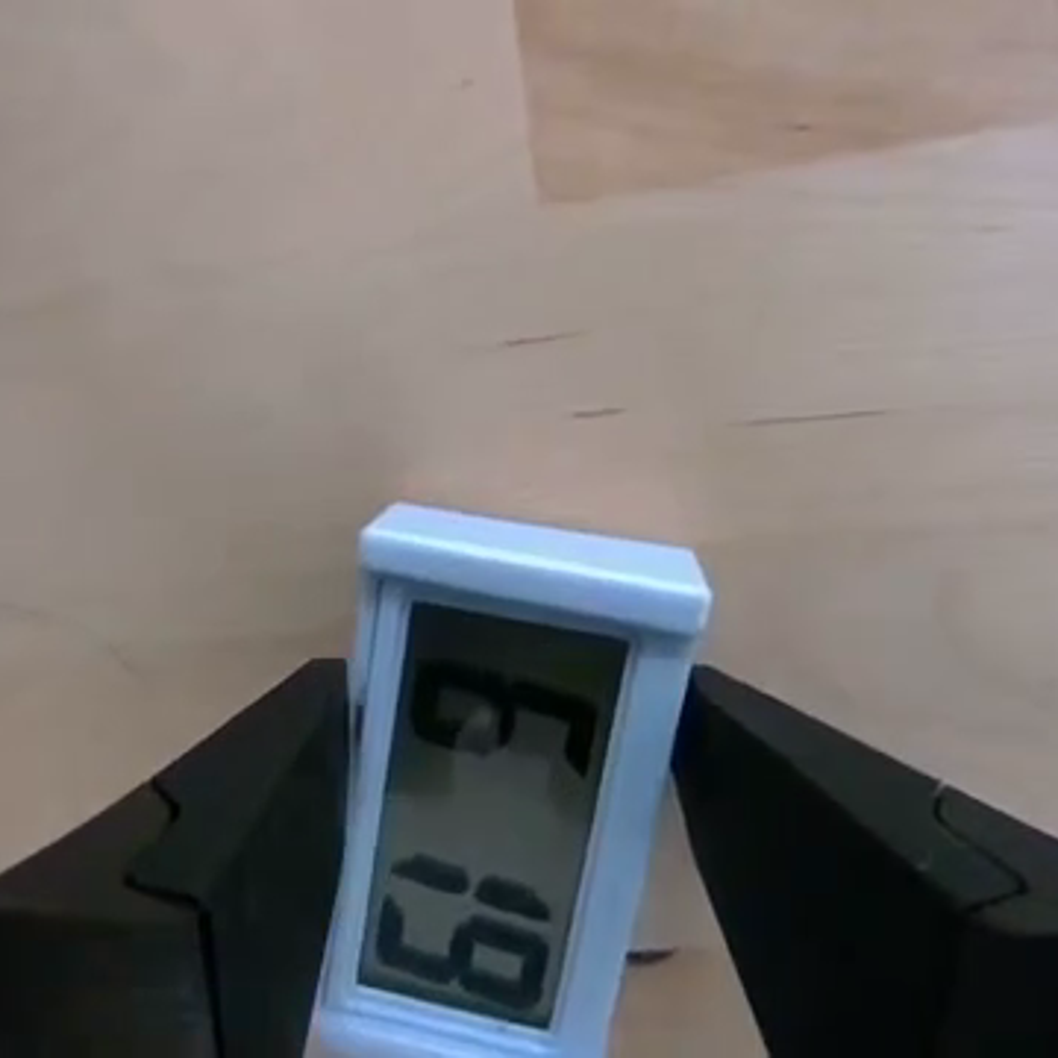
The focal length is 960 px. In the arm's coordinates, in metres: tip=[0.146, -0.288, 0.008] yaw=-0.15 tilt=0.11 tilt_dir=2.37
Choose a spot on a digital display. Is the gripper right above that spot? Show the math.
Digital display: at (509, 680)
Where the gripper would land: (509, 703)
Gap right in the image ≈ 0.000 m
Gap up in the image ≈ 0.009 m
Image right, in the arm's axes = (cos(yaw), sin(yaw)) = (cos(-0.15), sin(-0.15)) = (0.989, -0.149)
Image up, in the arm's axes = (-sin(yaw), cos(yaw)) = (0.149, 0.989)
Move = gap right × image right + gap up × image up = 0.000 × (0.989, -0.149) + 0.009 × (0.149, 0.989) = (0.001, 0.009) m
Goal = tip + move = (0.146, -0.288) + (0.001, 0.009) = (0.147, -0.279) m
Length of the move = √(0.001² + 0.009²) = 0.009 m
Lined up (within 0.02 m)? 0.009 < 0.02, so yes
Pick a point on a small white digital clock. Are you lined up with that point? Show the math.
Small white digital clock: at (527, 621)
Where the gripper would land: (509, 703)
Gap right in the image ≈ 0.002 m
Gap up in the image ≈ 0.015 m
Image right, in the arm's axes = (cos(yaw), sin(yaw)) = (cos(-0.15), sin(-0.15)) = (0.989, -0.149)
Image up, in the arm's axes = (-sin(yaw), cos(yaw)) = (0.149, 0.989)
Move = gap right × image right + gap up × image up = 0.002 × (0.989, -0.149) + 0.015 × (0.149, 0.989) = (0.004, 0.015) m
Goal = tip + move = (0.146, -0.288) + (0.004, 0.015) = (0.150, -0.273) m
Length of the move = √(0.004² + 0.015²) = 0.016 m
Lined up (within 0.02 m)? 0.016 < 0.02, so yes
